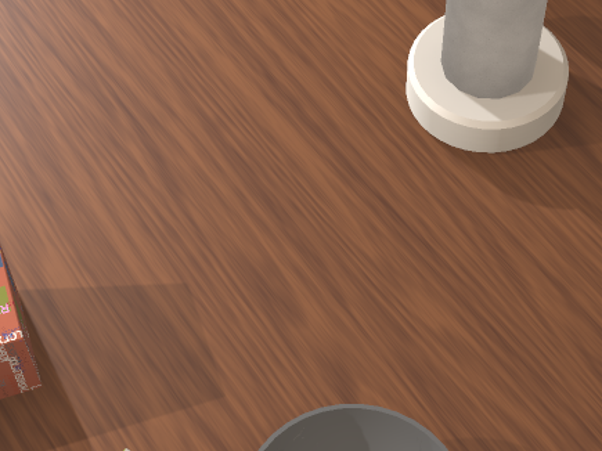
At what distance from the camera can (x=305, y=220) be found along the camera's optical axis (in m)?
0.97

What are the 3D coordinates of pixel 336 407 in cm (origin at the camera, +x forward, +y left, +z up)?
(85.1, -2.2, -11.1)

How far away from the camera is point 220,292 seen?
940 millimetres

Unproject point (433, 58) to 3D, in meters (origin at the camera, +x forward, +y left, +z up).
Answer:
(1.004, -0.096, 0.120)

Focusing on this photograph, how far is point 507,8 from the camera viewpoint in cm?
90.5

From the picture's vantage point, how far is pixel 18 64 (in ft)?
3.47

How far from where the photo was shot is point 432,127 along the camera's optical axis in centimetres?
99.8

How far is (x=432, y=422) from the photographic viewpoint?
0.88 meters

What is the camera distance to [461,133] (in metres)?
0.98

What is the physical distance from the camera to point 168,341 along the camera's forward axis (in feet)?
3.02

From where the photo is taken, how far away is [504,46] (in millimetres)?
935
